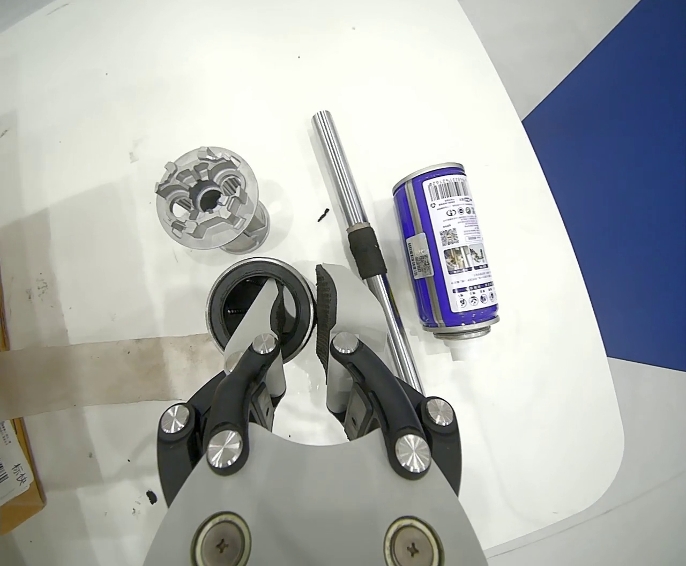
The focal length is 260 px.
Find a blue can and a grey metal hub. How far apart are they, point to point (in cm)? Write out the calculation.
Blue can: pixel (447, 247), depth: about 13.6 cm
Grey metal hub: pixel (206, 200), depth: about 14.7 cm
Difference in the image plane: about 13.6 cm
Depth difference = 14.7 - 13.6 = 1.1 cm
Distance = sqrt(difference in the image plane^2 + depth difference^2) = sqrt(13.6^2 + 1.1^2) = 13.6 cm
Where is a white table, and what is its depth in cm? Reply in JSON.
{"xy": [161, 80], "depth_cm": 20.4}
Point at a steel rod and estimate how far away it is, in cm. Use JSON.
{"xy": [343, 182], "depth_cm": 17.3}
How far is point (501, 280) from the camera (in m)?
0.17
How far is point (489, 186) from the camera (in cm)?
18.0
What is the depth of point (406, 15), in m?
0.19
